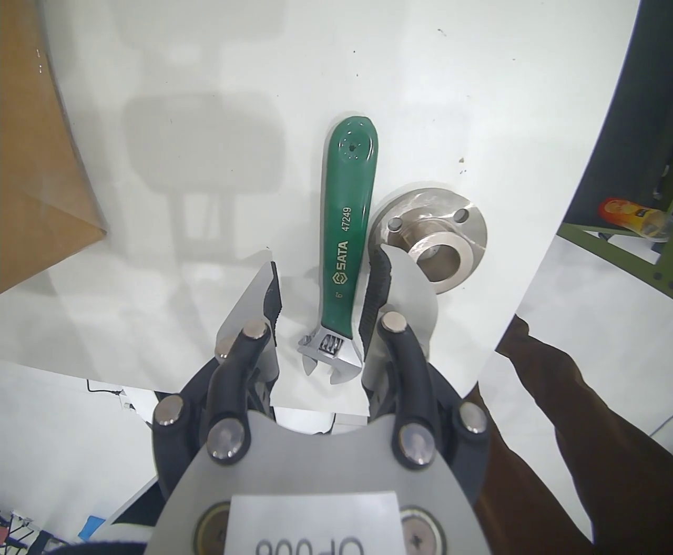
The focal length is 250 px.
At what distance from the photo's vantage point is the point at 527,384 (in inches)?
25.41

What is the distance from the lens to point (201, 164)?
11.9 centimetres

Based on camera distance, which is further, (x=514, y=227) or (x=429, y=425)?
(x=514, y=227)

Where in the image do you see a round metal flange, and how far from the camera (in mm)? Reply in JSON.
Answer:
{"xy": [435, 236], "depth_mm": 102}

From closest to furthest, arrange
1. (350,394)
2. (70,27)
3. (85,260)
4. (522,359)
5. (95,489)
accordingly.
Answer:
(70,27), (85,260), (350,394), (522,359), (95,489)

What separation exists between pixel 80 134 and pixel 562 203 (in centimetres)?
23.6

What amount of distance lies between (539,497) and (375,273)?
65.6cm

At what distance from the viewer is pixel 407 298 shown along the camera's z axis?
0.311 feet

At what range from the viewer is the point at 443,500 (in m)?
0.049

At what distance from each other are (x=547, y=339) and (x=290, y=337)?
1166 mm

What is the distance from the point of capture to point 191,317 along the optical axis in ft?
0.544

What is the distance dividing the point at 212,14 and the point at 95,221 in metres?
0.114

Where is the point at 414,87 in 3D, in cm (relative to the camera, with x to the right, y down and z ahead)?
(3.7, -7.4, 9.6)

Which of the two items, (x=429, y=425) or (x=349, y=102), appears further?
(x=349, y=102)

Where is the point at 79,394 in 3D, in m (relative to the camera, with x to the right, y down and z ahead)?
(-1.277, 0.652, 1.257)

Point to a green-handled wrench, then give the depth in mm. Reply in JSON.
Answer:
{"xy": [352, 209], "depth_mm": 115}

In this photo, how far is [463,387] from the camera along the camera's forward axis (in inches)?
6.91

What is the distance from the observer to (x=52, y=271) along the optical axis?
15.8 cm

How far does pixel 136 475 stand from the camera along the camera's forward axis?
1582 millimetres
